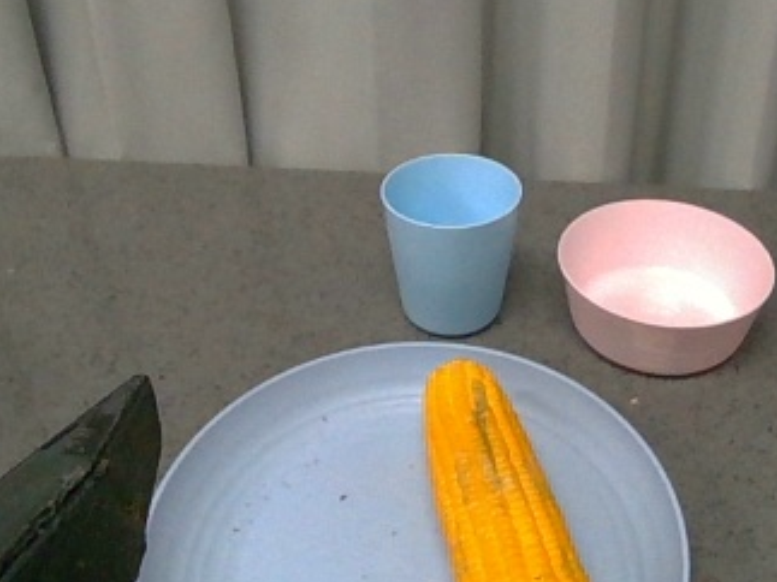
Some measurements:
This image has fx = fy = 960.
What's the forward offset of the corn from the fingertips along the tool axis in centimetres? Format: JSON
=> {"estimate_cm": 15.4}
